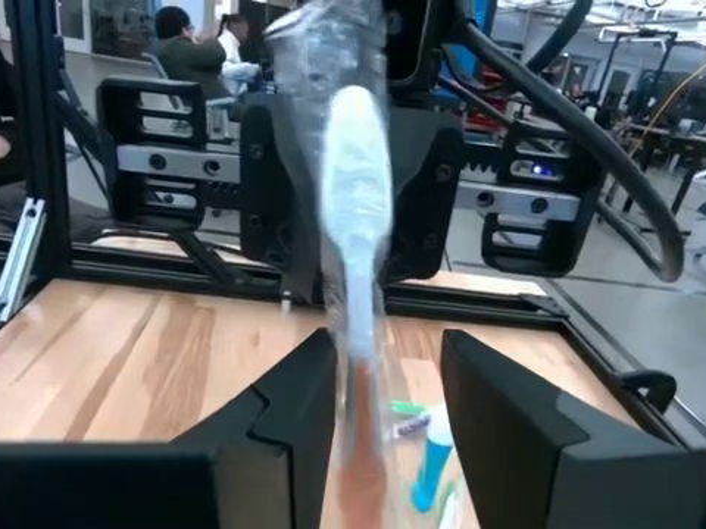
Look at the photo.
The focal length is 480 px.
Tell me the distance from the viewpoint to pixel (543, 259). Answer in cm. Approximately 19.4 centimeters.
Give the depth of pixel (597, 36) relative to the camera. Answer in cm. Approximately 476.1 centimeters.
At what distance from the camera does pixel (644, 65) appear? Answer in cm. Approximately 467.6 centimeters.
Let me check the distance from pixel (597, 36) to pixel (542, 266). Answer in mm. Approximately 5618 millimeters.
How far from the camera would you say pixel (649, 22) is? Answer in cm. Approximately 463.6 centimeters.
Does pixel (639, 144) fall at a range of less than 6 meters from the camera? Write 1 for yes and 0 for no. 1
